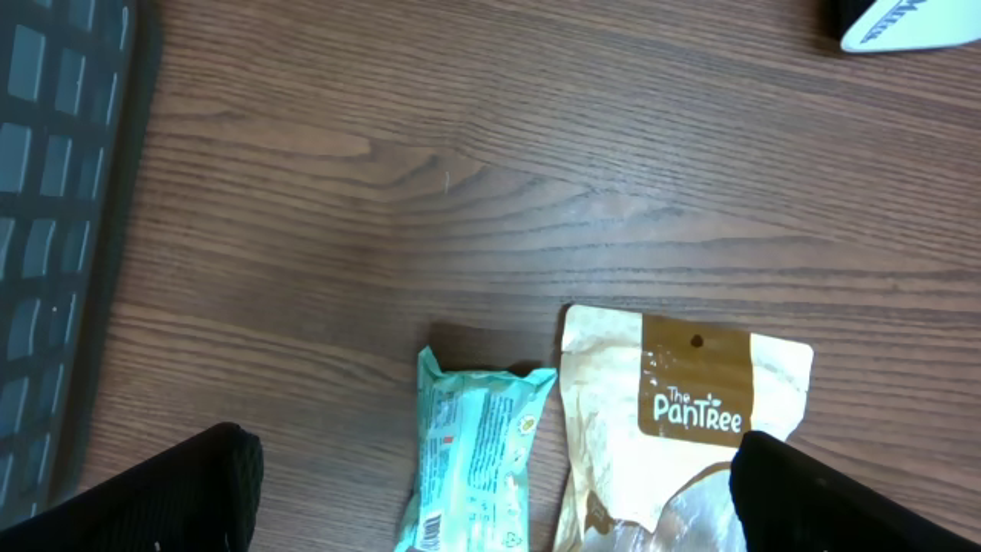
which side of the image does the PanTree pouch need to move toward to line up with the gripper?
left
Would a person carrying the teal packet over to the PanTree pouch have to move it toward the right or the left side of the photo?
right
Would a 0.33 metres forward shift leave the gripper's fingertips short of the PanTree pouch?
Nope
Does a forward translation of 0.079 metres carry the gripper's fingertips past the point level with the teal packet?
Nope
